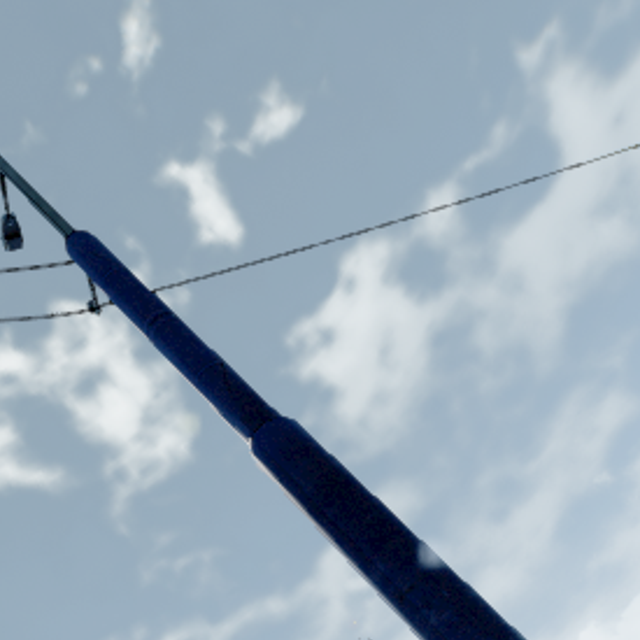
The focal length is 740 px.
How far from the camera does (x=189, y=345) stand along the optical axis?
4.40m

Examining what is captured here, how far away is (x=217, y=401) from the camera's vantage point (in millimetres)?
4055

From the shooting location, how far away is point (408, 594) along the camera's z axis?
289 cm

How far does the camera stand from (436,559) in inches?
119

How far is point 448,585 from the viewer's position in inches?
113

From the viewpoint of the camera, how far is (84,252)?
542 cm

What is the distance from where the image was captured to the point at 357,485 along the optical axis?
3396 millimetres

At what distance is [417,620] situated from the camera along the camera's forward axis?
2.84 meters

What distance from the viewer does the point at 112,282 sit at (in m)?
5.07
